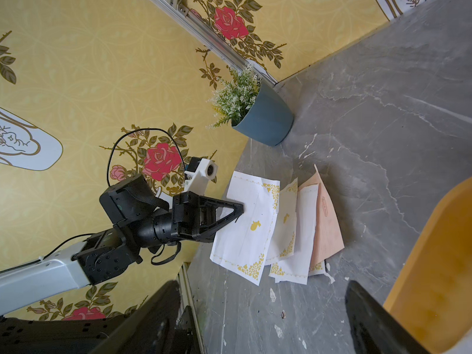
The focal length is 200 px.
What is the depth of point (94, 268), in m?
0.292
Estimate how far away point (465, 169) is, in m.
0.201
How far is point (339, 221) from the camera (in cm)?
29.0
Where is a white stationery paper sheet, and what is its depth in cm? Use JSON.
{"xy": [241, 242], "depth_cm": 28.8}
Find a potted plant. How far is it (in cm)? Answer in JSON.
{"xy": [247, 103], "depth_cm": 45.2}
